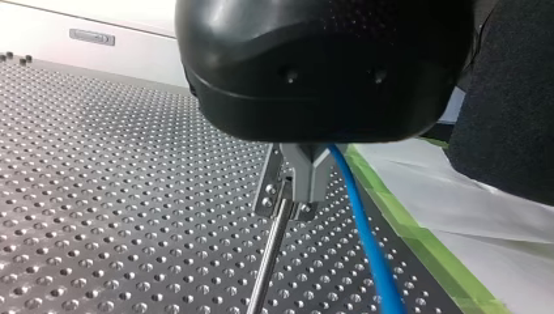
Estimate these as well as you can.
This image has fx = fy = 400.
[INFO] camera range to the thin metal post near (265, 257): 20.3 cm.
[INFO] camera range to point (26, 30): 106.6 cm.
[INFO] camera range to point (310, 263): 34.1 cm.
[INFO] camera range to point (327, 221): 41.7 cm.
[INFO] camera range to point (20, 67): 64.3 cm.
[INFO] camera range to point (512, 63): 73.3 cm.
